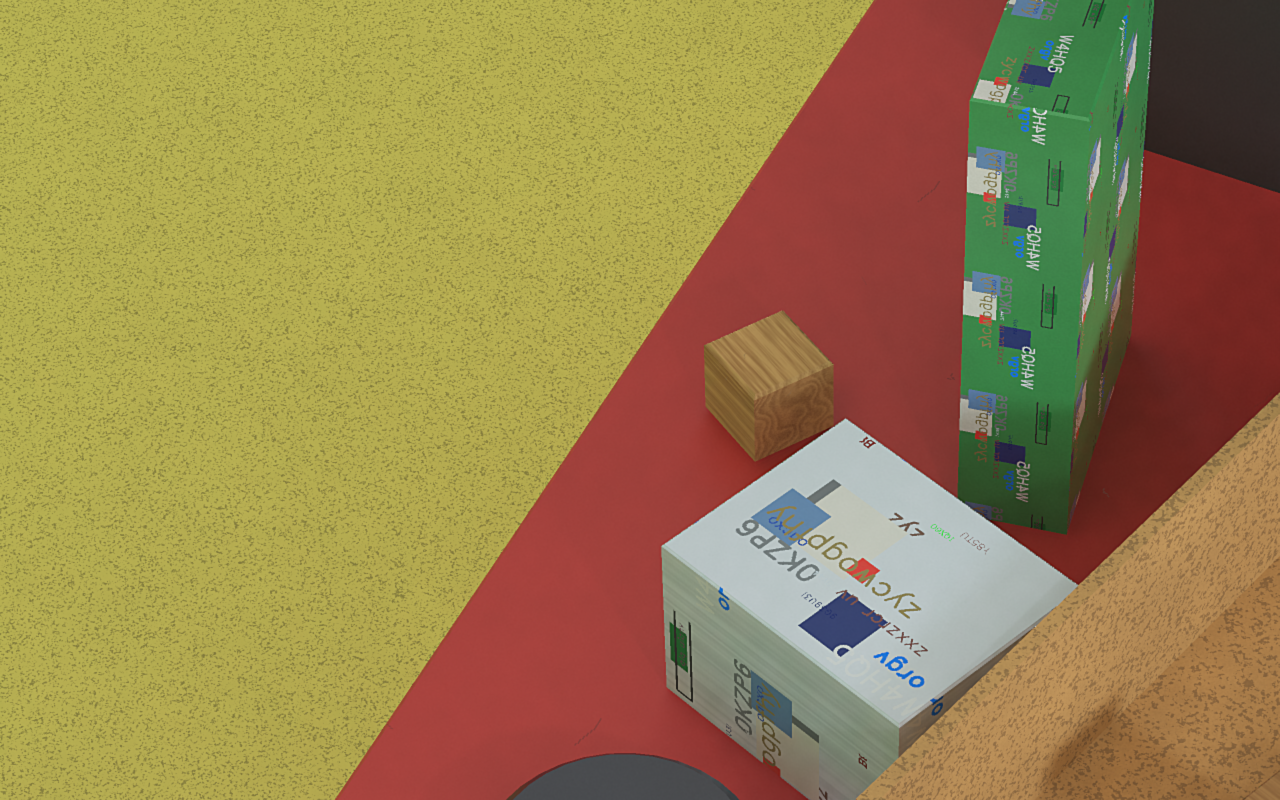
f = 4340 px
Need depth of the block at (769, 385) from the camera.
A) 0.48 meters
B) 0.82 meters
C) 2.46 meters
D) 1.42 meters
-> D
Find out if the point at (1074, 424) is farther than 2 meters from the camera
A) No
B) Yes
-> A
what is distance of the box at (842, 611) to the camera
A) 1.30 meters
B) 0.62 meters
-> A
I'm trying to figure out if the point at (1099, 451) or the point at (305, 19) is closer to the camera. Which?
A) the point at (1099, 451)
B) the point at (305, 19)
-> A
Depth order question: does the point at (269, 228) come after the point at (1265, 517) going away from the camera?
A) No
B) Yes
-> B
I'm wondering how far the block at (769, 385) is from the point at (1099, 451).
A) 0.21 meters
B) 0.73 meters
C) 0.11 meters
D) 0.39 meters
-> C
